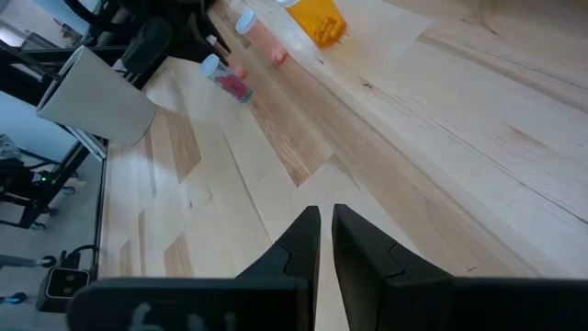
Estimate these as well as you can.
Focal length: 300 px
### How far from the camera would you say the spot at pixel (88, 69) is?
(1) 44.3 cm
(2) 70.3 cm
(1) 44.3 cm

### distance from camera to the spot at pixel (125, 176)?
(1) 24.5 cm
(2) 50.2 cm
(2) 50.2 cm

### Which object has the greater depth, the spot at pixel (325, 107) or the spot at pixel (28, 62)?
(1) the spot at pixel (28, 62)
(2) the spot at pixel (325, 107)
(1) the spot at pixel (28, 62)

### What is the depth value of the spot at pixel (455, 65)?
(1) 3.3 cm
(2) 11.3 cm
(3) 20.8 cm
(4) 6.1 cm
(3) 20.8 cm

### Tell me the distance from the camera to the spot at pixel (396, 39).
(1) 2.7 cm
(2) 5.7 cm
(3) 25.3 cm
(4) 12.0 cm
(3) 25.3 cm

